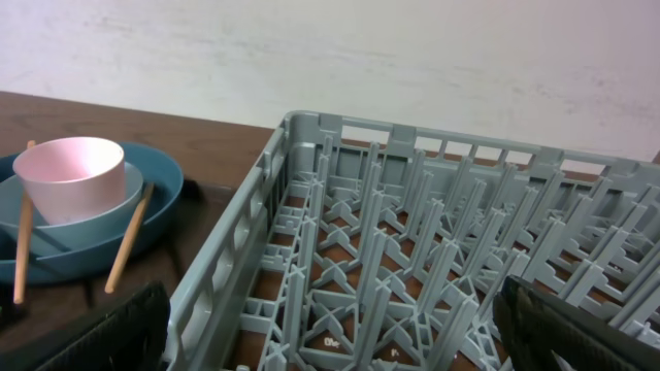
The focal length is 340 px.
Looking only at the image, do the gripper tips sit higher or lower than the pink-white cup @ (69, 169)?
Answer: In the image, the gripper tips appear lower than the pink-white cup @ (69, 169).
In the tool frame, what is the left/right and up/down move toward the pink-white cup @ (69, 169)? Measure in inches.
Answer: The alignment correction needed for the pink-white cup @ (69, 169) in the gripper's own frame is 9.1 inches left and 1.6 inches down.
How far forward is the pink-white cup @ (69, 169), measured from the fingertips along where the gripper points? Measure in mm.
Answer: Around 202 millimeters forward.
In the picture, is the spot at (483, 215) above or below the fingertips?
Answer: The spot at (483, 215) appears above the fingertips in the picture.
